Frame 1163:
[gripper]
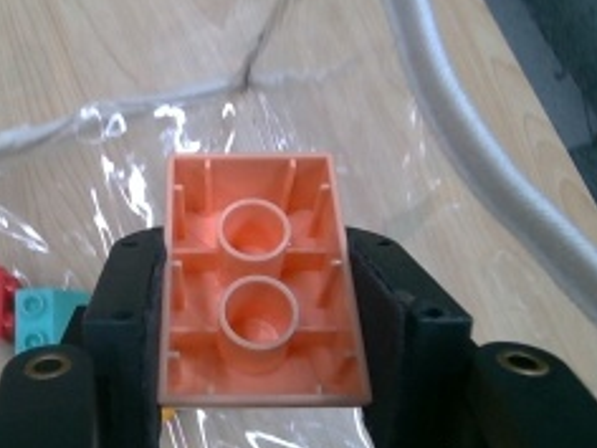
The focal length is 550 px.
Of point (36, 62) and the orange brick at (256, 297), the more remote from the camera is point (36, 62).
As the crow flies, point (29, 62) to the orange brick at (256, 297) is twenty-six centimetres.
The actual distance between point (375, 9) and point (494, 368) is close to thirty-three centimetres.
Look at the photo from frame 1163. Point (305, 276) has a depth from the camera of ten centimetres.
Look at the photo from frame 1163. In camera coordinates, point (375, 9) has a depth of thirty-six centimetres.
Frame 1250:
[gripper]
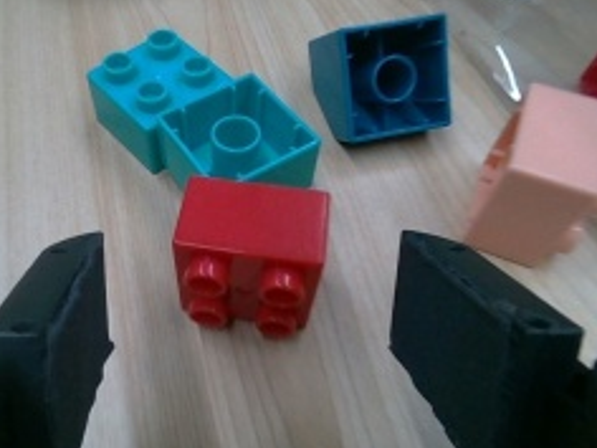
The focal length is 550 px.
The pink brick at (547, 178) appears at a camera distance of thirteen centimetres.
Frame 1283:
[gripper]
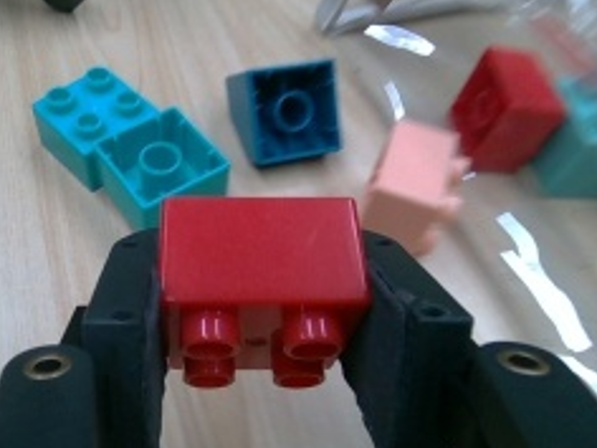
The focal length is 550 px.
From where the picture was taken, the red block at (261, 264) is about nine centimetres away.
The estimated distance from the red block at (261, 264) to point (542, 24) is twenty-five centimetres.
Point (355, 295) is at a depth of nine centimetres.
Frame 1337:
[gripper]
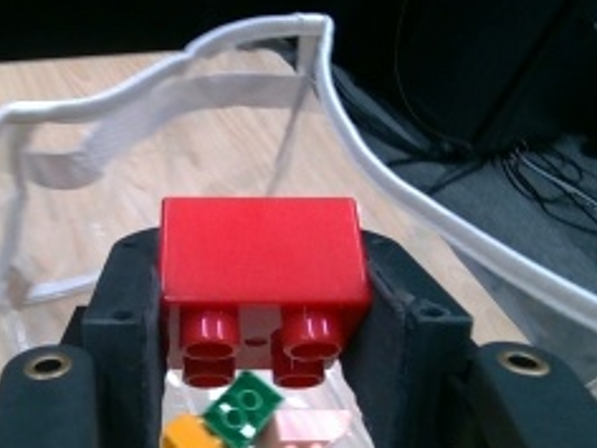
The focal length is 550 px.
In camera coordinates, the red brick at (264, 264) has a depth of nine centimetres.
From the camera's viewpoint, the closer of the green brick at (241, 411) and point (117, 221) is the green brick at (241, 411).
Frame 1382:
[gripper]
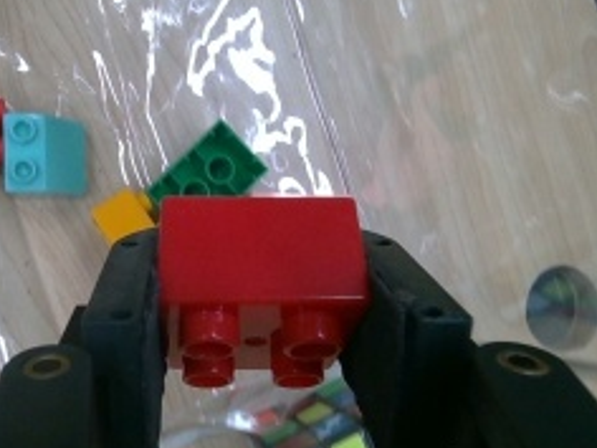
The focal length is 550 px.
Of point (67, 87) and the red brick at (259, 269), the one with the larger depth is point (67, 87).
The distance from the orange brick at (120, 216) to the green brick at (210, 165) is five centimetres.
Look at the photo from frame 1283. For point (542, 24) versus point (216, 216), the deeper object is point (542, 24).
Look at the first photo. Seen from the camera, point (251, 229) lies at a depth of ten centimetres.
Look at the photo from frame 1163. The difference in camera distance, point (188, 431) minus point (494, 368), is nineteen centimetres.
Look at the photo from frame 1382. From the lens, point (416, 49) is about thirty-one centimetres away.
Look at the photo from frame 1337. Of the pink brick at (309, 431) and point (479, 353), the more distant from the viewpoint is the pink brick at (309, 431).
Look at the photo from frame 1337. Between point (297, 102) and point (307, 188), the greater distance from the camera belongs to point (307, 188).
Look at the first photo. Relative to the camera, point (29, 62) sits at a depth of twenty-eight centimetres.
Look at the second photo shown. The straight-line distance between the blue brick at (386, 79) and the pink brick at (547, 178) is six centimetres.
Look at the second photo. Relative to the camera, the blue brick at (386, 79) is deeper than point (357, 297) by three centimetres.
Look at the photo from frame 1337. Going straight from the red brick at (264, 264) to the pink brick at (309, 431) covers twenty-six centimetres.
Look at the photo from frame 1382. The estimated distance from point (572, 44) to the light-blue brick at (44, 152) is thirty centimetres.
